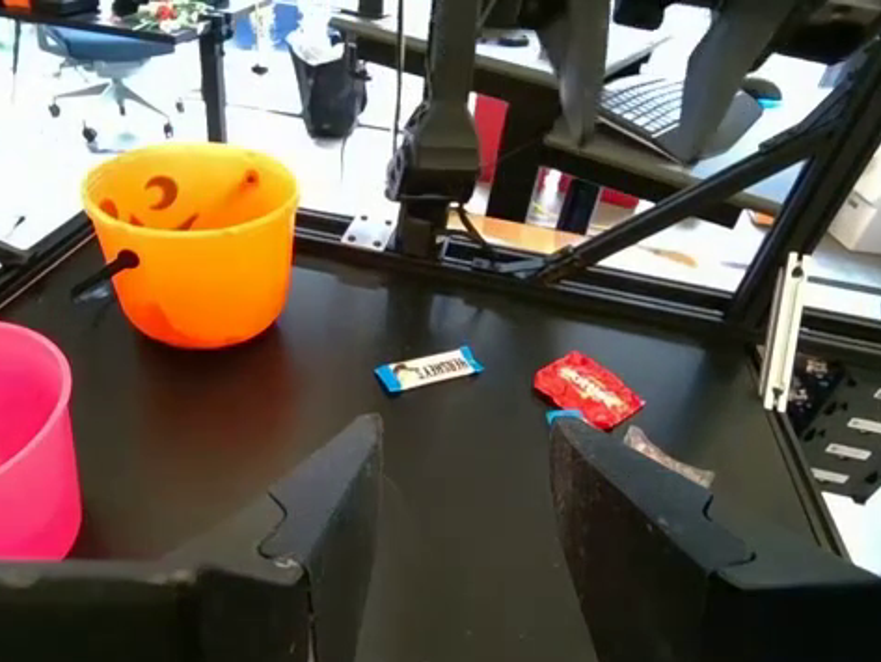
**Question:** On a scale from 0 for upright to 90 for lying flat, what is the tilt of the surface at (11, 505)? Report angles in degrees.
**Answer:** 10°

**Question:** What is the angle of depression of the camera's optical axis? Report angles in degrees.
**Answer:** 37°

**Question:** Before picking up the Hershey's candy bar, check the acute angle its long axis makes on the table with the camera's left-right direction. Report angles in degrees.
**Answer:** 29°

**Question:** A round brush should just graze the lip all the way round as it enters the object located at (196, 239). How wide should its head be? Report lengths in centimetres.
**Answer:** 17.0 cm

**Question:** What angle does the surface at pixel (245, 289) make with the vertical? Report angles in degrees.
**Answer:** 7°

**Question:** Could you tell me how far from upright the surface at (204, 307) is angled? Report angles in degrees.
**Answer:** 7°

